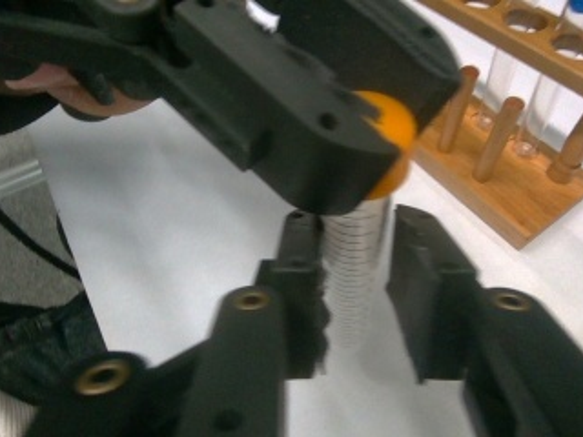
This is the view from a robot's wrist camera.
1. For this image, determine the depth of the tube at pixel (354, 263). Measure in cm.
9.1 cm
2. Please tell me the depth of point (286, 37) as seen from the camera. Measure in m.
0.088 m
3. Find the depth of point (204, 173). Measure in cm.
26.9 cm
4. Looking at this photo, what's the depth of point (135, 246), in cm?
24.1 cm
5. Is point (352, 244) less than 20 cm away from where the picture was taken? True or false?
true
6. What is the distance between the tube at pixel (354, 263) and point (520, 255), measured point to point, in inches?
6.7 in
